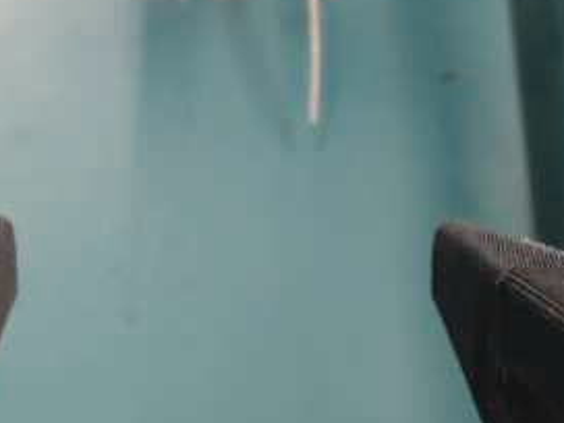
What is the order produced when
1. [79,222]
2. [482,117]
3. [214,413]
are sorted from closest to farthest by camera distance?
[214,413] < [79,222] < [482,117]

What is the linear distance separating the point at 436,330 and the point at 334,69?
8.5 cm

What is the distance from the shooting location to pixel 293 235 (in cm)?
33.7

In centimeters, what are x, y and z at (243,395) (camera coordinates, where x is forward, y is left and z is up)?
(31.0, 0.9, -4.3)

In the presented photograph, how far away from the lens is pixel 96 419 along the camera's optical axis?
0.30m

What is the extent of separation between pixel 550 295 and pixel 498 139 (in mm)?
238

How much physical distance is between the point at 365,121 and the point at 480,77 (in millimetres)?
37

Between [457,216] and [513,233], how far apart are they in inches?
0.58

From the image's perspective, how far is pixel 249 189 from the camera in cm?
34.4

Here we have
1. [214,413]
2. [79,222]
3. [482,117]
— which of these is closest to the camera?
[214,413]

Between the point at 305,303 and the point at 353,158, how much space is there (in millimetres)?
47

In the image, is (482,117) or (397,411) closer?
(397,411)

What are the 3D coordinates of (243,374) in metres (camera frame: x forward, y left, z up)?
(0.313, 0.009, -0.039)

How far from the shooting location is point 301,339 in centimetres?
32.0

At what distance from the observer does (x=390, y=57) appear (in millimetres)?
375

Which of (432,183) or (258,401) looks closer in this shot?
(258,401)

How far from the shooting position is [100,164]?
1.127 ft

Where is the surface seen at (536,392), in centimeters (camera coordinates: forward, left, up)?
(13.3, -2.5, -1.8)

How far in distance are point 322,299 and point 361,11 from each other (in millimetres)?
98

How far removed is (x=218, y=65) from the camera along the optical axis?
1.202 feet

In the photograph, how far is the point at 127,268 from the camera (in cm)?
32.6

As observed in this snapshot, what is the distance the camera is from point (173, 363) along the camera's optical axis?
31.3cm
